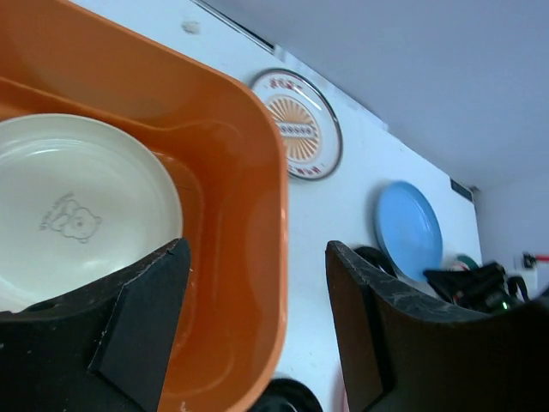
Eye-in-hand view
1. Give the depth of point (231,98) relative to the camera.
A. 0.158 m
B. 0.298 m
B
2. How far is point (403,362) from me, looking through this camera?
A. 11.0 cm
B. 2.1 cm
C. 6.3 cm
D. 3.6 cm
C
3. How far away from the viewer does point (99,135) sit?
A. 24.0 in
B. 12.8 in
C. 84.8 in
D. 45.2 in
B
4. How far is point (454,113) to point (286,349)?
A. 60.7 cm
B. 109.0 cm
A
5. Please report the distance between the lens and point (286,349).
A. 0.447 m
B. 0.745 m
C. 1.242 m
A
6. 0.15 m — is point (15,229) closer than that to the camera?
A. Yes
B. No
B
